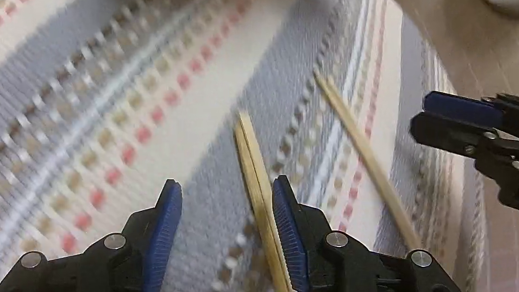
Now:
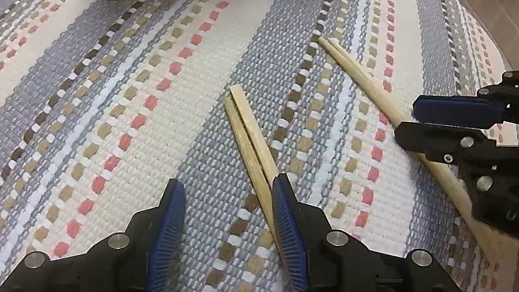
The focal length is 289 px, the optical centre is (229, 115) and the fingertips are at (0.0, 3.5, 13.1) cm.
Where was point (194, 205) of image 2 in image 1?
[195, 227]
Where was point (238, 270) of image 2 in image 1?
[233, 289]
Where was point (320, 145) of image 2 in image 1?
[309, 180]
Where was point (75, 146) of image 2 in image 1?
[70, 151]
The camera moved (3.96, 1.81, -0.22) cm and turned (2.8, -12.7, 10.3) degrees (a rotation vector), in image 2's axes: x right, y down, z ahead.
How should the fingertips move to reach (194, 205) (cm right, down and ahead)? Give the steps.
Same point in image 1: (195, 227)
Lens distortion: small
With the camera's turn undone = (195, 227) rotated by (-2.8, 12.7, -10.3) degrees = (281, 243)
Parallax in x = 281 - 194 = 87 px
Pixels from centre = 281 - 229 = 52 px
Depth = (focal length * move right - pixels from centre * move ahead) / parallax = (289 * 3.96 - 52 * (-0.22)) / 87 = (1144.44 - (-11.44)) / 87 = 1155.88 / 87 = 13.3 cm
Right of the camera ≈ -1.7 cm
Down from the camera ≈ 4.3 cm
From the fingertips = (right, down, depth) - fingertips = (-1.7, 4.3, 13.3) - (0.0, 3.5, 13.1) = (-1.7, 0.8, 0.2) cm
Would the fingertips close on that exact spot? yes
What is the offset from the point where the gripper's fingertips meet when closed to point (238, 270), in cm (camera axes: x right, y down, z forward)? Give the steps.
Same point in image 1: (233, 289)
Lens distortion: large, but it mostly cancels out here
With the camera's turn undone = (233, 289) rotated by (-2.8, 12.7, -10.3) degrees = (335, 307)
Parallax in x = 335 - 238 = 97 px
Pixels from centre = 335 - 229 = 106 px
Depth = (focal length * move right - pixels from centre * move ahead) / parallax = (289 * 3.96 - 106 * (-0.22)) / 97 = (1144.44 - (-23.32)) / 97 = 1167.76 / 97 = 12.0 cm
Right of the camera ≈ 0.4 cm
Down from the camera ≈ 7.2 cm
From the fingertips = (right, down, depth) - fingertips = (0.4, 7.2, 12.0) - (0.0, 3.5, 13.1) = (0.4, 3.7, -1.1) cm
Would the fingertips close on that exact spot? no
